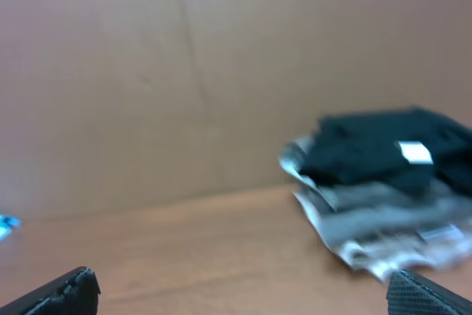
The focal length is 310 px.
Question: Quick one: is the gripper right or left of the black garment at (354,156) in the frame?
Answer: left

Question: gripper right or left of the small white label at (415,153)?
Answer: left

